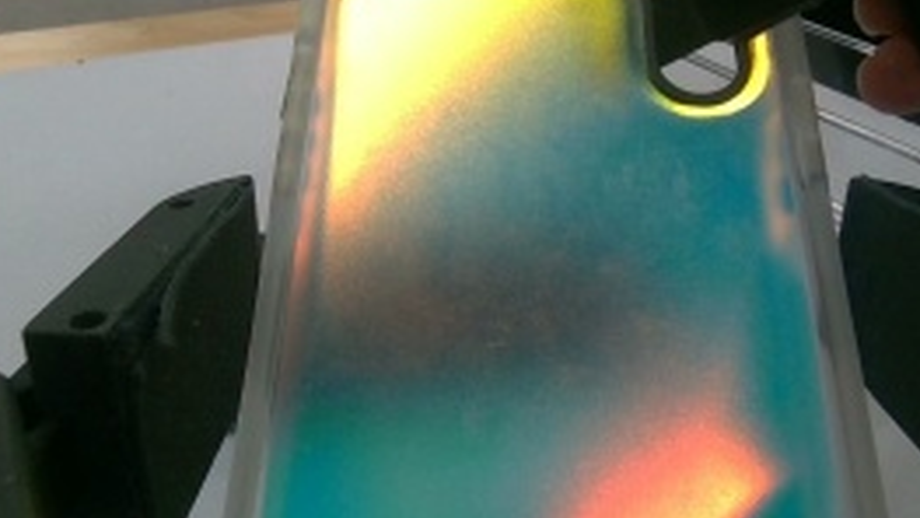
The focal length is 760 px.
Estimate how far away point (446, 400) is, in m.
0.083
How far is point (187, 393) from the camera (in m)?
0.078
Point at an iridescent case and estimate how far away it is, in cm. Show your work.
Location: (554, 435)
Edges: (267, 262), (834, 262)
Size in pixels = 834 - 267 = 567 px
Actual size: about 6.5 cm
Distance from the camera = focal length * actual size / size in pixels = 760 * 6.5 / 567 = 8.7 cm
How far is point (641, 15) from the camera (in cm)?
9.8
